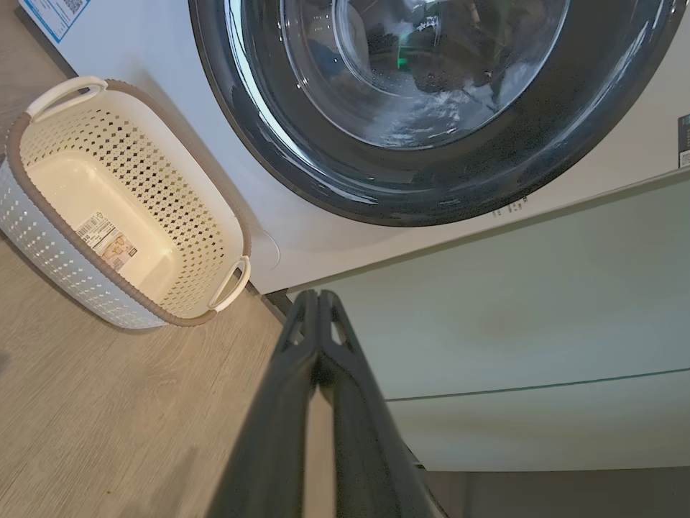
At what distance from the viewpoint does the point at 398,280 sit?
24.35 inches

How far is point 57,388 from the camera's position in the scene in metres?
0.384

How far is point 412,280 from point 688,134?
387mm

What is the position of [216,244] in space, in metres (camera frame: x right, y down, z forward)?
(-0.204, -0.023, 0.550)

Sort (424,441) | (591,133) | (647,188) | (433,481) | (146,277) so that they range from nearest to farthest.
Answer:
(591,133), (647,188), (146,277), (424,441), (433,481)

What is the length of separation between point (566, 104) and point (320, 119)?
0.897ft

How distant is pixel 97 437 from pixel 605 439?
1.010 m

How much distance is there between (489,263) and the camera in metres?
0.562

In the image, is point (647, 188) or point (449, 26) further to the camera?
point (647, 188)

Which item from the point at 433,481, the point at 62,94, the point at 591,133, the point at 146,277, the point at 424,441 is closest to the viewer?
the point at 62,94

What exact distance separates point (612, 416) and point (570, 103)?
718 mm

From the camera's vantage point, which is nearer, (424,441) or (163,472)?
(163,472)

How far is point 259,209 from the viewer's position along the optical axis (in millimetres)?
570

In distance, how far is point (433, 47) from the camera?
398mm

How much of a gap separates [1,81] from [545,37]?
0.654 meters

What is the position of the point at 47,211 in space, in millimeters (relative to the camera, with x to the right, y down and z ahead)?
(-275, -43, 301)

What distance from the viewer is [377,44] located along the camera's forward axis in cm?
40.7

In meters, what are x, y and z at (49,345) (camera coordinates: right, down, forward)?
(-0.346, 0.103, 0.387)

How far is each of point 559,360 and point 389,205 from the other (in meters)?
0.476

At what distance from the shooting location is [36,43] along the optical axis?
45.6 centimetres

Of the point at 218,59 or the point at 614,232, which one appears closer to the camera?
the point at 218,59

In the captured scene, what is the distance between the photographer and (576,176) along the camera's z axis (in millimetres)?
448

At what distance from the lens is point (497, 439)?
91.9 cm
